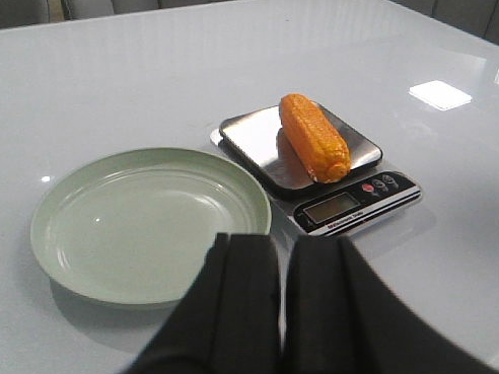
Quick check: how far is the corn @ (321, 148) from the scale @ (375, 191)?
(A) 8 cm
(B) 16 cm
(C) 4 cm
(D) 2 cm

A

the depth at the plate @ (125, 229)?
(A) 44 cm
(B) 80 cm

A

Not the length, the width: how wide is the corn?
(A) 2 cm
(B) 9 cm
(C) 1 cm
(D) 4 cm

D

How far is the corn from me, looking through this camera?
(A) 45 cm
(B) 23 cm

A

